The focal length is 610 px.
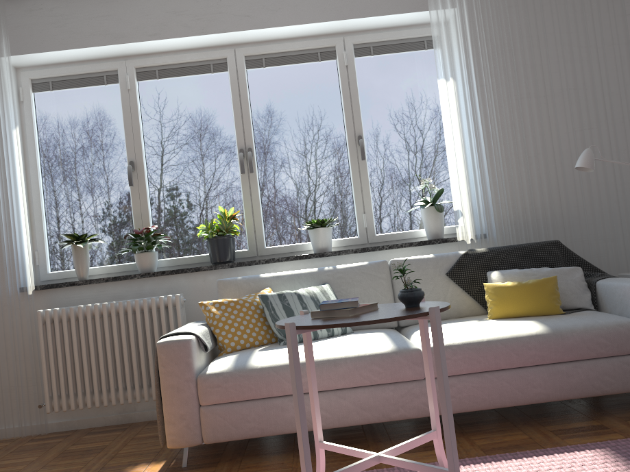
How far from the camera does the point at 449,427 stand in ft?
6.14

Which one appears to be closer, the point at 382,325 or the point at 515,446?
the point at 515,446

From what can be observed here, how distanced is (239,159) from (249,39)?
2.73ft

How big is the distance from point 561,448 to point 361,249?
1795 mm

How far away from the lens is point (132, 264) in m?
4.14

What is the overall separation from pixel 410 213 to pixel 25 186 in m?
2.63

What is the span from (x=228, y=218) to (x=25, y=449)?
5.92 feet

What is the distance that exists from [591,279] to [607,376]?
29.0 inches

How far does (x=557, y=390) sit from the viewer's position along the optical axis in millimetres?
2772

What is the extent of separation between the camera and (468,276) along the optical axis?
354 cm

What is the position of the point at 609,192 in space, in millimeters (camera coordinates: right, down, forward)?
(1892, -282, 3896)

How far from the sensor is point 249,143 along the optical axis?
419 cm

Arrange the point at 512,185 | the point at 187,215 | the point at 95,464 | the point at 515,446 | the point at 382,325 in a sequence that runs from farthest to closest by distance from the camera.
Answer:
the point at 187,215, the point at 512,185, the point at 382,325, the point at 95,464, the point at 515,446

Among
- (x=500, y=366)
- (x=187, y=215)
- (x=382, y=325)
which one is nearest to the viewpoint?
(x=500, y=366)

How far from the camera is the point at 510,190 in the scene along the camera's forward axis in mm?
3883

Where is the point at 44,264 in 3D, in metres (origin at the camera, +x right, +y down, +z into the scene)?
(-1.84, 0.20, 4.14)

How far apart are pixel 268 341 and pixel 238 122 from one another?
167 cm

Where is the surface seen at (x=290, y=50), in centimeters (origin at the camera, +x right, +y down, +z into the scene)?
(-17, -129, 423)

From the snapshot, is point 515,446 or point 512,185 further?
point 512,185

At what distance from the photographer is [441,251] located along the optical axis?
3.95m

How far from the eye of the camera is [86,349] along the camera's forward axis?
3687mm

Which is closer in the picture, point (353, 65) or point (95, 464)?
point (95, 464)

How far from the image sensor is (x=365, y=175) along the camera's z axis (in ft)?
13.7
